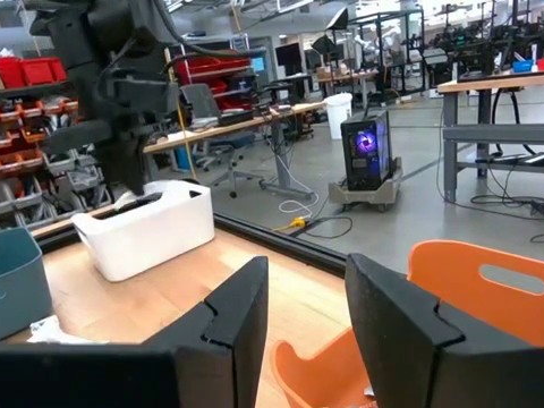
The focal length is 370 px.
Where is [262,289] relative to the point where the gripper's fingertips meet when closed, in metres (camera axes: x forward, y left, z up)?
(-0.026, 0.012, 0.000)

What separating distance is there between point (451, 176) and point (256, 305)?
284.9 centimetres

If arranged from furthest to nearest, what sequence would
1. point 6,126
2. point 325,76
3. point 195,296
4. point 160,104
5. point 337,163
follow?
point 325,76 → point 337,163 → point 6,126 → point 195,296 → point 160,104

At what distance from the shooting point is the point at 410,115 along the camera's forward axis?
5135 mm

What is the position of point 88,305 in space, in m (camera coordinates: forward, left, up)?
(0.475, 0.239, -0.133)

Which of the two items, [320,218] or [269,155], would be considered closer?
[320,218]

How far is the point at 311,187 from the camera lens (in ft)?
11.418

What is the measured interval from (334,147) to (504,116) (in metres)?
2.093

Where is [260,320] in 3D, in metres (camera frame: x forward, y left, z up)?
(0.081, 0.003, -0.026)

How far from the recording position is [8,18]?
4.168 metres

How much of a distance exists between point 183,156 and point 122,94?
10.832 feet

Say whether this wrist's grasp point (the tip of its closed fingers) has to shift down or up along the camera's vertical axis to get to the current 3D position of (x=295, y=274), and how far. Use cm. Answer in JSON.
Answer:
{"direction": "down", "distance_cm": 7.0}

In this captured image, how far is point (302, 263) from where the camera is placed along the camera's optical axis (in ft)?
1.589

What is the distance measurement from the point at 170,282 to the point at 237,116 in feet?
8.424

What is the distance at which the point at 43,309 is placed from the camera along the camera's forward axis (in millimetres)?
455

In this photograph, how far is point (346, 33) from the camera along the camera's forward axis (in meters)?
4.764

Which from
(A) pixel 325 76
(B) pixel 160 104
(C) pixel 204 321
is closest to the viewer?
(C) pixel 204 321

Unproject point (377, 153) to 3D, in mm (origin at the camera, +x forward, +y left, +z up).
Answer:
(2617, -755, 360)

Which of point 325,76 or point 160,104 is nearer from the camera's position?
point 160,104

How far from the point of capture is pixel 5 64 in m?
2.337

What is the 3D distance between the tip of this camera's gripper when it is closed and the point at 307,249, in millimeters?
387

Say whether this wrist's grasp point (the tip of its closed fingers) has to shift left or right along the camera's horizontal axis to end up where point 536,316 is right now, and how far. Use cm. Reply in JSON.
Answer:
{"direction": "right", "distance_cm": 18.6}

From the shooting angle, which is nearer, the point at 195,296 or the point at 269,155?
the point at 195,296

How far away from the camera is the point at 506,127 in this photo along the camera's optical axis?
2.157m

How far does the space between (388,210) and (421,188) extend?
0.502m

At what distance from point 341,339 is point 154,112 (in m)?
0.316

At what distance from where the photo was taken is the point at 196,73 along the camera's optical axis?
16.810ft
